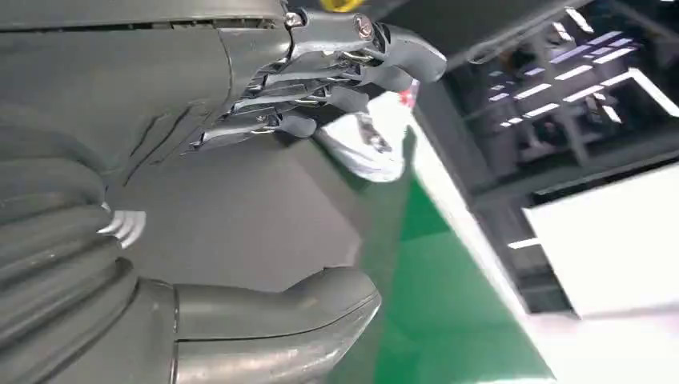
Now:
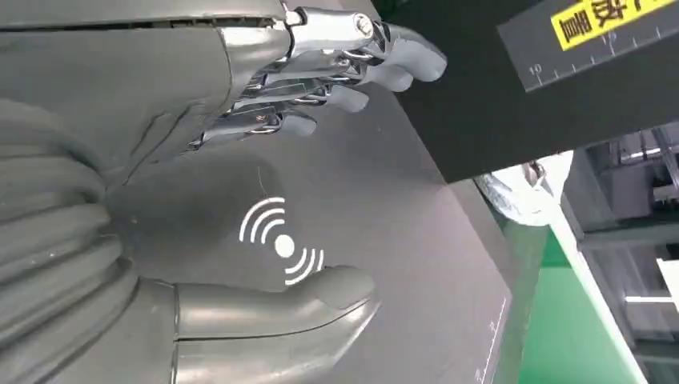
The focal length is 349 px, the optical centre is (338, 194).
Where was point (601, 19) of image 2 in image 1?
out of view
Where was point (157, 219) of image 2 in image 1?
out of view
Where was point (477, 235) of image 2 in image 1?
[323, 193]
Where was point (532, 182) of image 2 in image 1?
[371, 142]
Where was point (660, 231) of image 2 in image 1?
[526, 183]
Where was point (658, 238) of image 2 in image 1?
[525, 189]
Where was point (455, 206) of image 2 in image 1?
[296, 168]
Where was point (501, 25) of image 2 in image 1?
out of view
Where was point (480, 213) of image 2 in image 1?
[326, 173]
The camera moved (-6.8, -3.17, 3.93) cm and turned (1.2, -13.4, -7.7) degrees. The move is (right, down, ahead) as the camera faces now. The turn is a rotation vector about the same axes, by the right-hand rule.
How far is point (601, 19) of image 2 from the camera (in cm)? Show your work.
In image 1: out of view, so can't triangulate
Depth ≈ 20.8 cm
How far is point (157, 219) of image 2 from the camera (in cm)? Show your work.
In image 1: out of view, so can't triangulate
Depth ≈ 15.7 cm
